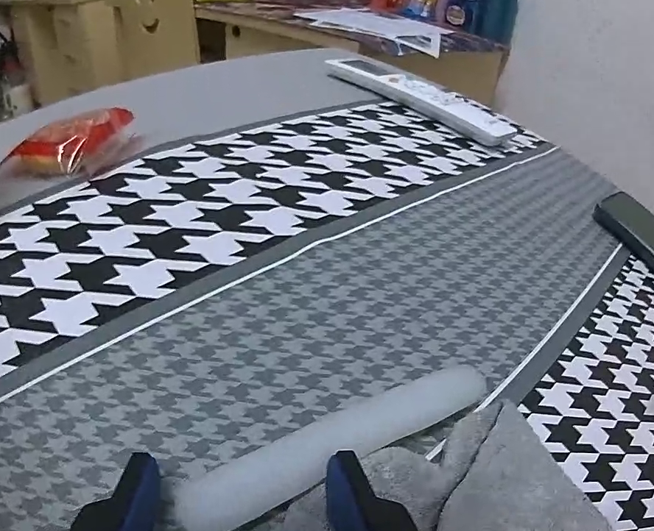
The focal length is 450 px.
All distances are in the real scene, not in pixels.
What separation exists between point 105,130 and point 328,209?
0.461ft

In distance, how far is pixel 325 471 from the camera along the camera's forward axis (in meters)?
0.120

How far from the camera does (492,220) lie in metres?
0.259

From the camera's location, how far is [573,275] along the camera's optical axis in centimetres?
23.5

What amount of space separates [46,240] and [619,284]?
0.322m

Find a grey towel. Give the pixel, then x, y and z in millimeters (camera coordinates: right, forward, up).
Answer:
[518,496], at (63, 120, -67)

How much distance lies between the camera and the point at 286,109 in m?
0.340

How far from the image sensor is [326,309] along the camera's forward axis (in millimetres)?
182

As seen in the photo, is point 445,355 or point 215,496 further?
point 445,355

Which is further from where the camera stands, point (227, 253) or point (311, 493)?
point (227, 253)

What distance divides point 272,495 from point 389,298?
10.1 cm

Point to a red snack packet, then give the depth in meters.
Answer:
(68,139), 0.232 meters

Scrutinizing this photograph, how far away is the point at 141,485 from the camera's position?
90mm

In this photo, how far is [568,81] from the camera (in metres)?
0.892

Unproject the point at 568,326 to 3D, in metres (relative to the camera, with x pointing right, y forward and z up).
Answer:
(0.120, 0.201, -0.024)

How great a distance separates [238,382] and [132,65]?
3.925 feet

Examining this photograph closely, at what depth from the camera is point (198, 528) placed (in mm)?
102

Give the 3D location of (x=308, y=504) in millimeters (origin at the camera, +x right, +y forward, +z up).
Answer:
(-3, 113, -65)

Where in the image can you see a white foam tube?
(326, 451)

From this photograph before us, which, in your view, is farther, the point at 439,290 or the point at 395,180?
the point at 395,180
